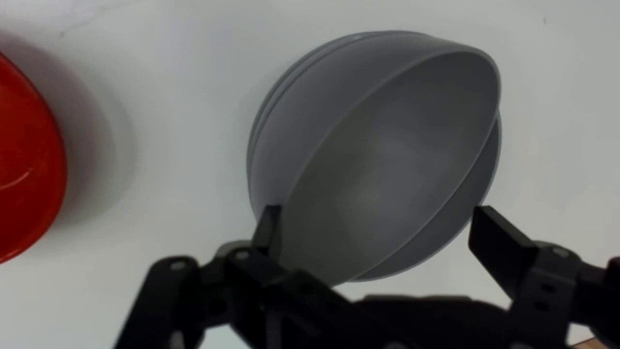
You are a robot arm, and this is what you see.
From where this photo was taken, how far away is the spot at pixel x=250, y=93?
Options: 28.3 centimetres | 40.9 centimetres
28.3 centimetres
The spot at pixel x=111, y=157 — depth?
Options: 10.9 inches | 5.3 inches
10.9 inches
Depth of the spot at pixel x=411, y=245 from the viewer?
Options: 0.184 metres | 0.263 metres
0.263 metres
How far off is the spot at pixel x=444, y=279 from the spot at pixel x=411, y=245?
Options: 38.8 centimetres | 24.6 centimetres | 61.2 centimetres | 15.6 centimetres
15.6 centimetres
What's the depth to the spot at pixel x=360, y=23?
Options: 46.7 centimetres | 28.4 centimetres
28.4 centimetres
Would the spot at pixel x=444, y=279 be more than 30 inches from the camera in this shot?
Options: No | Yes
No
